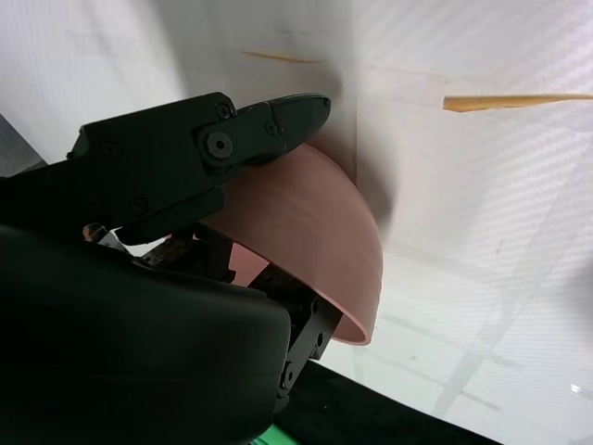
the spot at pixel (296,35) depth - 132 millimetres.
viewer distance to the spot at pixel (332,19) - 121 millimetres.
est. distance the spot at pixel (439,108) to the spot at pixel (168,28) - 123 millimetres.
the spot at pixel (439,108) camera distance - 128 millimetres.
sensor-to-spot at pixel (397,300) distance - 239 millimetres.
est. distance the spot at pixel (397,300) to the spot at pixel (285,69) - 161 millimetres.
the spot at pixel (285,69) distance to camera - 150 millimetres.
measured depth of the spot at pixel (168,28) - 163 millimetres.
